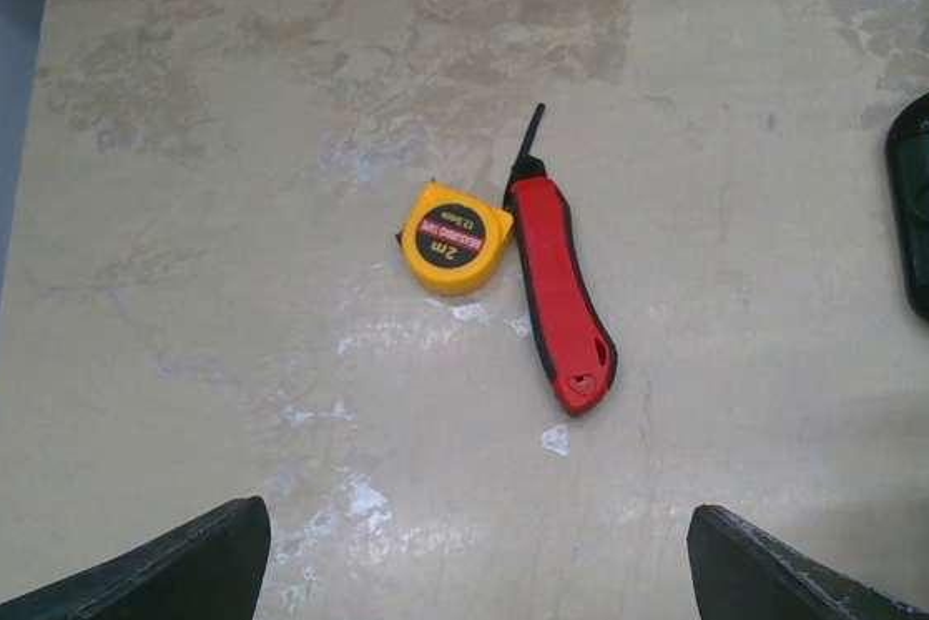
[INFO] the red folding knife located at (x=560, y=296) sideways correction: Right by 1.3 inches
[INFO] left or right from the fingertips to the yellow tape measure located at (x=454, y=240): Left
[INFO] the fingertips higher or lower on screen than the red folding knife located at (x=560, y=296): Lower
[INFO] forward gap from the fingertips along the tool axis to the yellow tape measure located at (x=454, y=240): 10.1 inches
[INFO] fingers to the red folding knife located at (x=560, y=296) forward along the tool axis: 8.8 inches
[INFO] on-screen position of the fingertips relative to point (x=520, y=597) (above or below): Above
